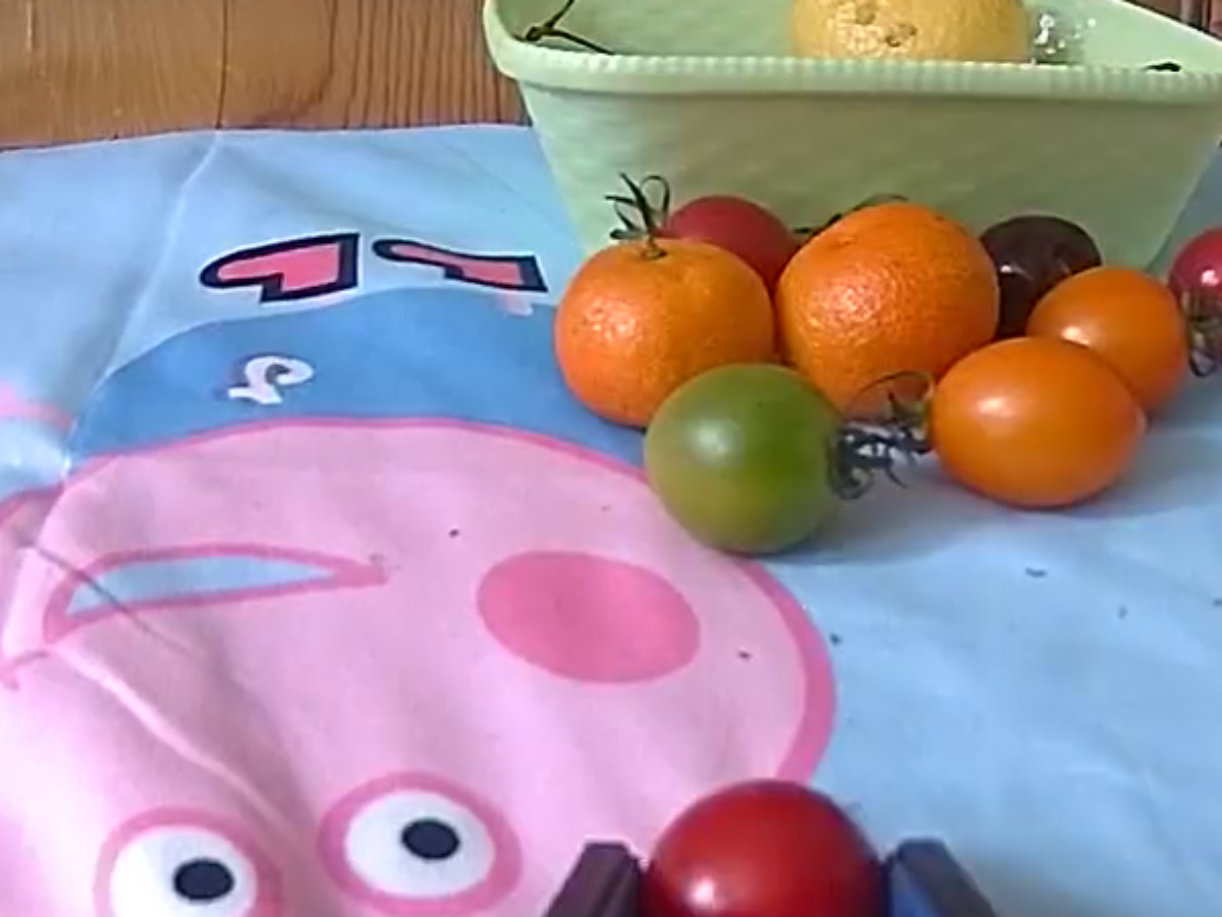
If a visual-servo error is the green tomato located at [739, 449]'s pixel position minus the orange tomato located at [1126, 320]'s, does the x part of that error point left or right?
left
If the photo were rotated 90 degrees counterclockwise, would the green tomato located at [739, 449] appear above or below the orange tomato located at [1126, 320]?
below
